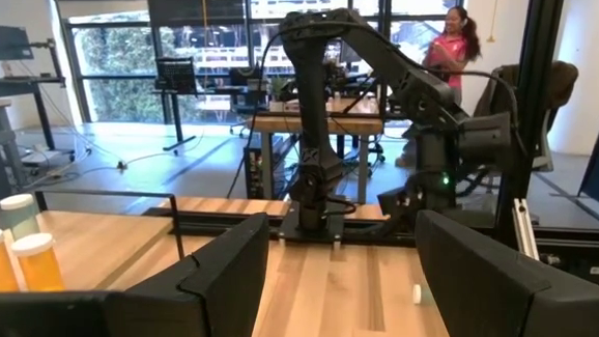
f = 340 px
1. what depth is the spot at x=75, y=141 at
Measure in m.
Around 4.159m.
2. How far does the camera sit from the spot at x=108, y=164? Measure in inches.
Roughly 146.6in from the viewpoint.
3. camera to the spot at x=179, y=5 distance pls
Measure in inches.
164.7in.
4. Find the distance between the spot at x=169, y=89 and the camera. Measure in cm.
Estimated at 405.1cm.
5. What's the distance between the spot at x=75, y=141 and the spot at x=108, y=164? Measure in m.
It comes to 0.829m.
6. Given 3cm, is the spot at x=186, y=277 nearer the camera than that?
no
